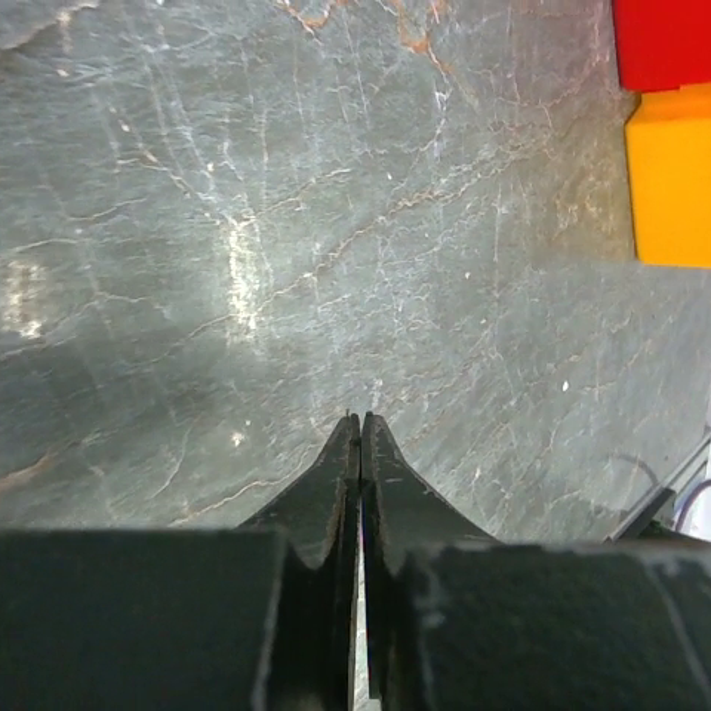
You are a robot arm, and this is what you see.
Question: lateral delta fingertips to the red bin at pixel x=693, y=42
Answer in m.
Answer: 0.165 meters right

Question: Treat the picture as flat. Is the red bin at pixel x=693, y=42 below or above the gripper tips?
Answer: above

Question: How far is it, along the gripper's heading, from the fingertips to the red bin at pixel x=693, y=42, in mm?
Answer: 221 millimeters

